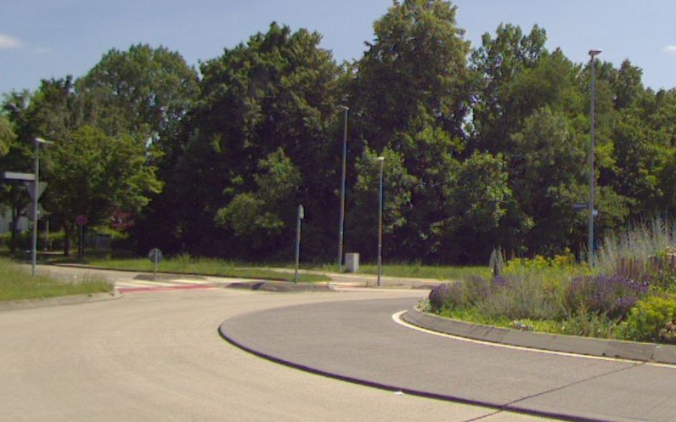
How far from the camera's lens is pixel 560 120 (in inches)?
1958

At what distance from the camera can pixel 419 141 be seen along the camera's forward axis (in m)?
52.1

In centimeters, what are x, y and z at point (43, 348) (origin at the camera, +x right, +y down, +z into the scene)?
(-346, 157, 1019)

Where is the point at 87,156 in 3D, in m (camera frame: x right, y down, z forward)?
(-15.51, -3.29, 53.87)

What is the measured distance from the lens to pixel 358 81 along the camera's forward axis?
57.4 metres

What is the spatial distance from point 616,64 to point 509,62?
13.0 metres

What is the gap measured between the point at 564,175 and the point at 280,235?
19.1 m

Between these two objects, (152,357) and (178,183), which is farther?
(178,183)

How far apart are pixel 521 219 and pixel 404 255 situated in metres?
7.78

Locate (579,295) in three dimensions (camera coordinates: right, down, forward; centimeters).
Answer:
(313, 105, 1060)

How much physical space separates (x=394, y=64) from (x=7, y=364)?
47.6 m

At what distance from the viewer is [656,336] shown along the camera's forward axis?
9.50 meters

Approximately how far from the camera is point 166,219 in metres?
66.8

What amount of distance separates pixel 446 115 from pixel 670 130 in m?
20.0

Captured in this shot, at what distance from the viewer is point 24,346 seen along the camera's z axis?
10.4 meters

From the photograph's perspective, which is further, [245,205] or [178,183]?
[178,183]

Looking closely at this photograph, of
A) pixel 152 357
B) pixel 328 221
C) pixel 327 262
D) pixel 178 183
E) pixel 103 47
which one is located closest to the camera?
pixel 152 357

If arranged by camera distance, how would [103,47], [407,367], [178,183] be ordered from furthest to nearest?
[103,47] → [178,183] → [407,367]

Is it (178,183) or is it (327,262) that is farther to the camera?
(178,183)

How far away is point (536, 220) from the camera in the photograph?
168 feet

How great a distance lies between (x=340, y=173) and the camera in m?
55.1

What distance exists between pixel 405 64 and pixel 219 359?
4688 centimetres

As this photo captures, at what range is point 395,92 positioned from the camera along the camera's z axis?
180 ft
